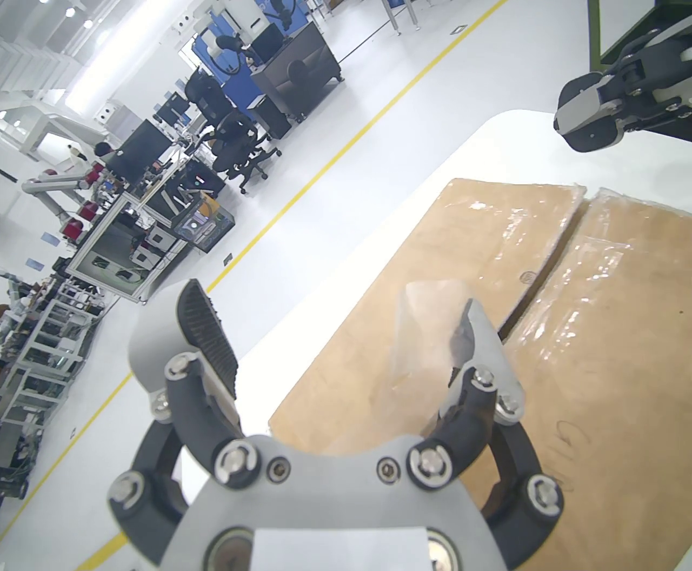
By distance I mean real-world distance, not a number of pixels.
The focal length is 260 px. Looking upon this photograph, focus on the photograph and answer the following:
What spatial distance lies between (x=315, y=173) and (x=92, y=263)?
107.49 inches

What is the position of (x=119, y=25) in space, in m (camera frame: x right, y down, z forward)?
(-4.218, -5.131, 4.359)

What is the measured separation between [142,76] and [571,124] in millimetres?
7088

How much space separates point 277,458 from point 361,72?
398.8 cm

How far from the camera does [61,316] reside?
3.878 m

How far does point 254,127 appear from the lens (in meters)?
2.991

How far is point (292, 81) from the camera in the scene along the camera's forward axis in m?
2.878

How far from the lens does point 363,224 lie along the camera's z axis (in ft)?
5.413

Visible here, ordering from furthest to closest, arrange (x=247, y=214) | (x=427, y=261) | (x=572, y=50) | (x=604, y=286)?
(x=247, y=214) > (x=572, y=50) > (x=427, y=261) > (x=604, y=286)

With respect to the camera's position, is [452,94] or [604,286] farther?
[452,94]

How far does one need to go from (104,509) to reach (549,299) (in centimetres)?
290.5

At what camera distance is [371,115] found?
233.9cm

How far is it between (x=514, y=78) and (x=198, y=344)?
2.313 metres

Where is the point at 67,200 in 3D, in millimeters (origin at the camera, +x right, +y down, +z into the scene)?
(-3448, -1130, 3063)

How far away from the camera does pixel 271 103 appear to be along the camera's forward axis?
123.26 inches

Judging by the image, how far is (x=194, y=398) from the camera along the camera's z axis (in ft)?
0.226

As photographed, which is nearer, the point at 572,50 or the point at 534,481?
the point at 534,481

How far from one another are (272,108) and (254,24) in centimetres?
83.4

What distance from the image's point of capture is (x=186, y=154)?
3.294 metres

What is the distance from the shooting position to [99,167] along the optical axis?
8.942 feet

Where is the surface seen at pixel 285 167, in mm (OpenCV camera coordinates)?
(-566, -1365, 2888)

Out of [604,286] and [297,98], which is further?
[297,98]

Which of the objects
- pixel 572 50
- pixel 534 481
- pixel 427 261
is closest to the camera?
pixel 534 481
